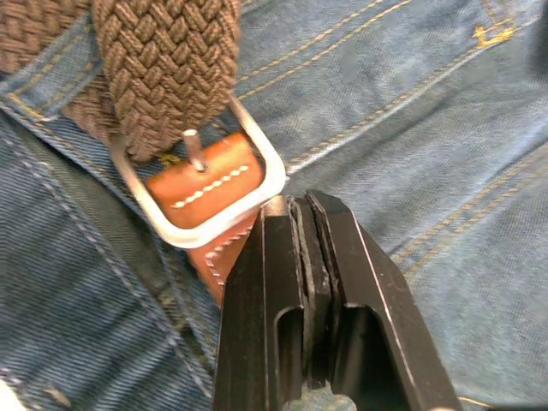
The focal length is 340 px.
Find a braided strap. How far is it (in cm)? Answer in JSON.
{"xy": [169, 50], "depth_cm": 7.8}
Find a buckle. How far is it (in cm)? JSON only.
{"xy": [199, 235], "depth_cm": 9.6}
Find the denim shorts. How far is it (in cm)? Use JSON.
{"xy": [400, 107], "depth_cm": 13.9}
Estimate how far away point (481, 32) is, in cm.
15.7
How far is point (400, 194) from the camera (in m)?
0.13
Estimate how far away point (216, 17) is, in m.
0.08
